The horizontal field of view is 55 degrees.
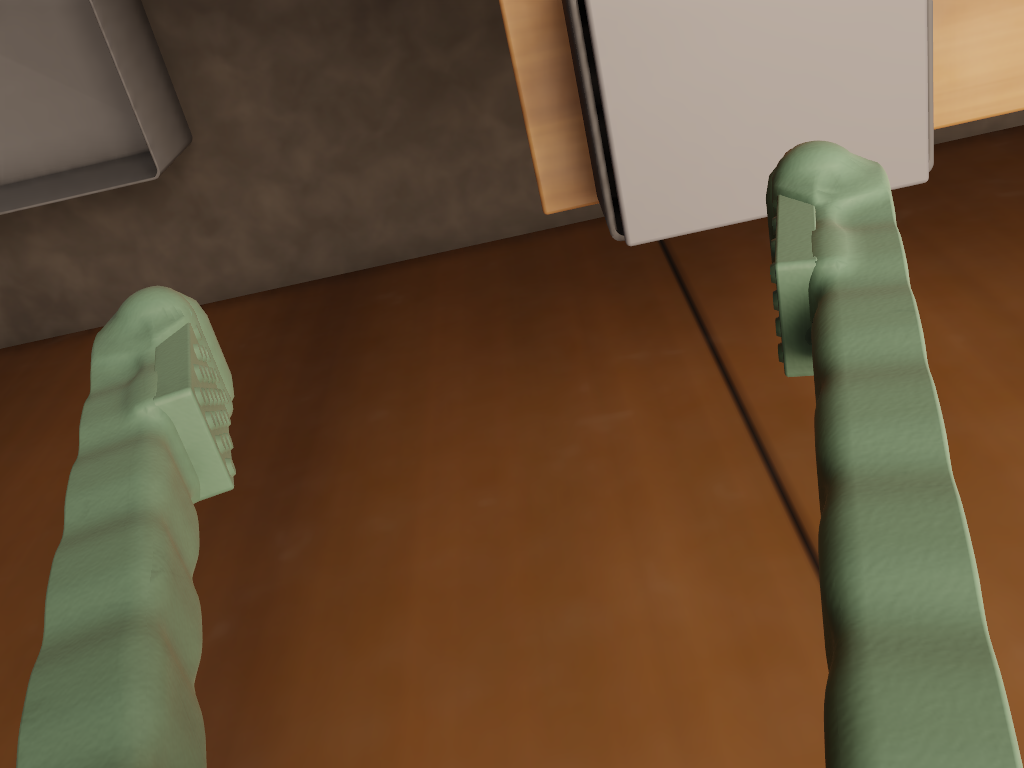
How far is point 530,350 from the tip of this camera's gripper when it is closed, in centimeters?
75.7

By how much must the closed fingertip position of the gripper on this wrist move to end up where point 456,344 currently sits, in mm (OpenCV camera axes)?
(-51, -21, 802)

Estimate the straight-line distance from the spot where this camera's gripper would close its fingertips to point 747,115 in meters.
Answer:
0.229

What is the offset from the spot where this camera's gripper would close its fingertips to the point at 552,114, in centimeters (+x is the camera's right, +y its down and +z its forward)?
(2.2, -9.7, 24.8)

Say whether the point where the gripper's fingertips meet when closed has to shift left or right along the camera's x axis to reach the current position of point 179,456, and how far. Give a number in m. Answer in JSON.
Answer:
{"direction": "left", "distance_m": 0.043}

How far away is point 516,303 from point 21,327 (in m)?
0.662

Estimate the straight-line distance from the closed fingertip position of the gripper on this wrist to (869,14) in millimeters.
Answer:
249

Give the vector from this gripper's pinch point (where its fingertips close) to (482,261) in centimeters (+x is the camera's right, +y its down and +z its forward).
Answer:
(-3.1, -12.6, 98.1)

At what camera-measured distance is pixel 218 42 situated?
1.084 meters

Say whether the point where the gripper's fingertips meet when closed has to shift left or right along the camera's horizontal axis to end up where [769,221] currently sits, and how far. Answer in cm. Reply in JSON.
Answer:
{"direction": "right", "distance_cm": 4.7}

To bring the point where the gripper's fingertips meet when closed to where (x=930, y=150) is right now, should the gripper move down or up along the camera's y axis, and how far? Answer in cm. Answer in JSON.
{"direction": "up", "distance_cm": 7.3}

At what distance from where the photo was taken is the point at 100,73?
1.092 meters

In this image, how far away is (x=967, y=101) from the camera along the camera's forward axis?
424 millimetres

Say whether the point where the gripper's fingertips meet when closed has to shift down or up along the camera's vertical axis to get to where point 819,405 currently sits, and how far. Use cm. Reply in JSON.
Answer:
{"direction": "down", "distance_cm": 2.1}

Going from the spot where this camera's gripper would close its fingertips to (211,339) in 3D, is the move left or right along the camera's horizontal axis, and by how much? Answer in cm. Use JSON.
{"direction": "left", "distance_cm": 4.7}

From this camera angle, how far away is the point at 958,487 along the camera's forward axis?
2.072 ft

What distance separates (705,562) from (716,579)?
0.058 ft

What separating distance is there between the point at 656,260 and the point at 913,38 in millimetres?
693

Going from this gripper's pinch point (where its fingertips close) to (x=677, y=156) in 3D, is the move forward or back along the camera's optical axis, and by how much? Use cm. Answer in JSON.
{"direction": "forward", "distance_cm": 20.0}

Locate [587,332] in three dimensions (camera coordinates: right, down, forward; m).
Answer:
(0.072, -0.049, 0.936)
